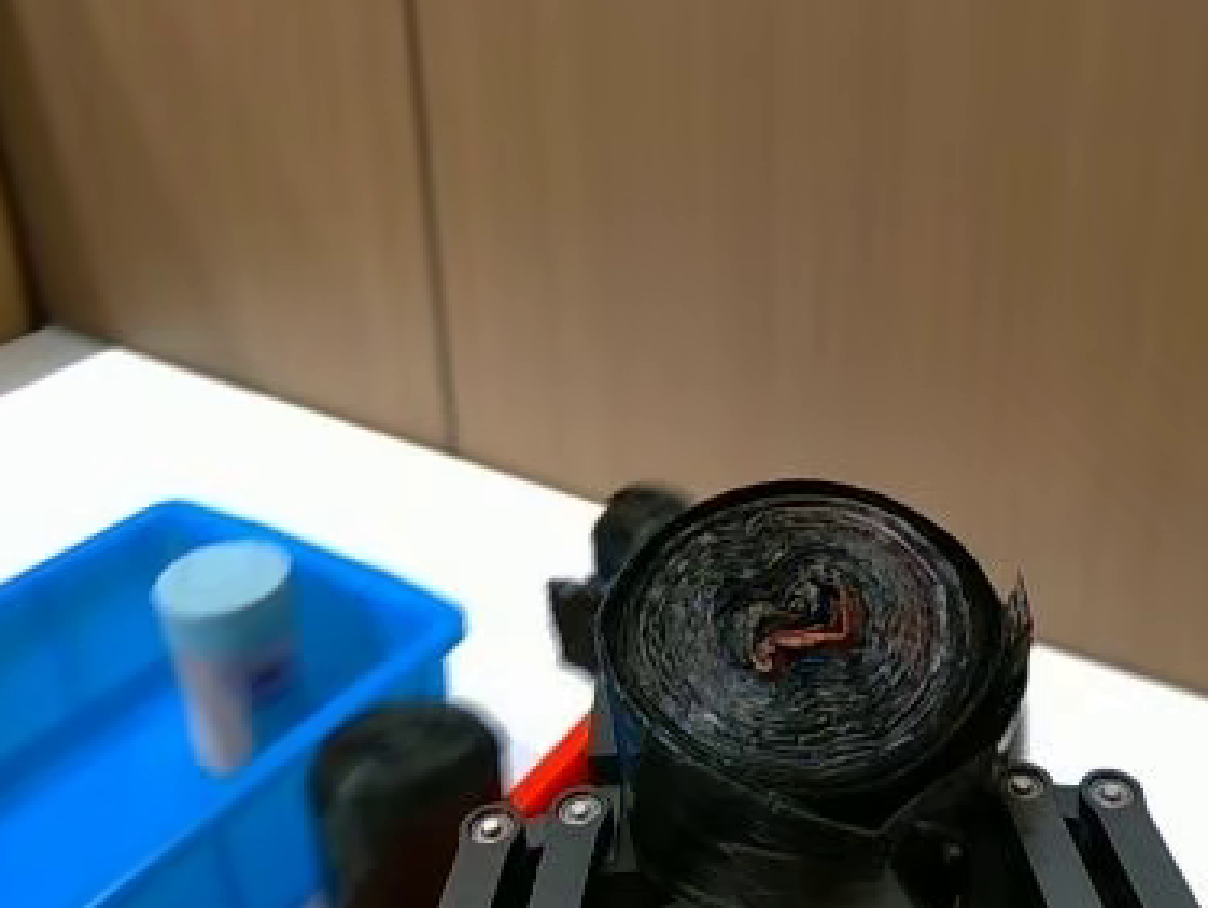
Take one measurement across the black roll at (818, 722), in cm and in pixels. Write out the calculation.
Actual size: about 3.9 cm
Endpoints: (618, 722), (1012, 722)
Size in the image = 1012 - 618 = 394 px
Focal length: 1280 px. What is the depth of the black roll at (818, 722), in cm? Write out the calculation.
Distance = focal length * actual size / size in the image = 1280 * 3.9 / 394 = 12.7 cm
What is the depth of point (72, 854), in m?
0.469
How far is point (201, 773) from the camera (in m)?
0.505
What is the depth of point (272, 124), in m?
0.725
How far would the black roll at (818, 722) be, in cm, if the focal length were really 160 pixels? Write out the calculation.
Distance = focal length * actual size / size in the image = 160 * 3.9 / 394 = 1.6 cm
